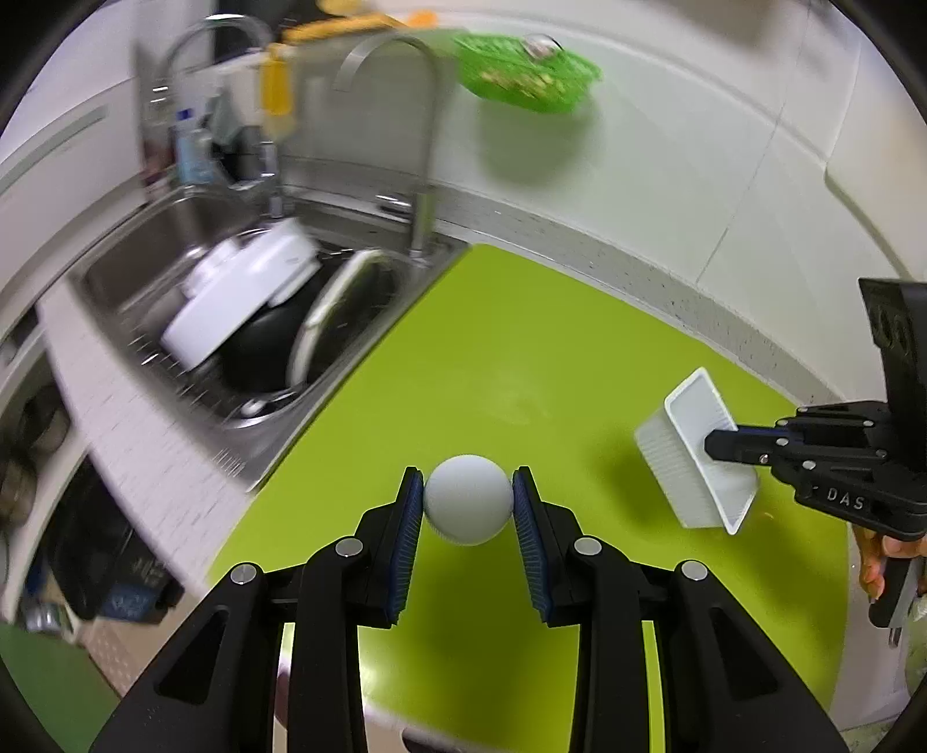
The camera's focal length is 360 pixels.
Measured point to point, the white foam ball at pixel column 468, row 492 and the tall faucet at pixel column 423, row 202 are 14.6 inches apart.
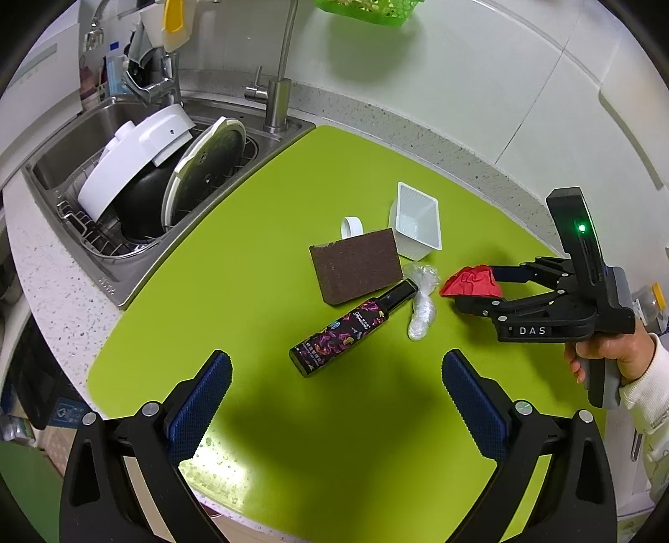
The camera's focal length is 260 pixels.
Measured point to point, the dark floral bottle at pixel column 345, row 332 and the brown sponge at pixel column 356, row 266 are 2.1 inches apart.
